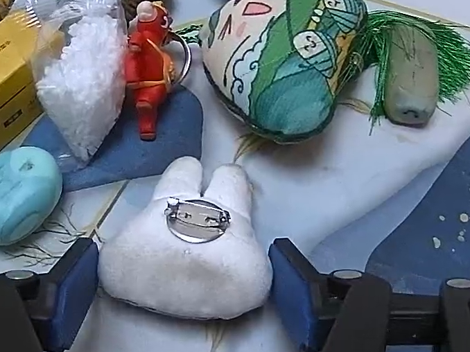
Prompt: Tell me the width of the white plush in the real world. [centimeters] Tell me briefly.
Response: That'd be about 4.4 centimeters.

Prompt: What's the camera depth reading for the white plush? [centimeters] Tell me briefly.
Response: The camera is 14.8 centimeters from the white plush.

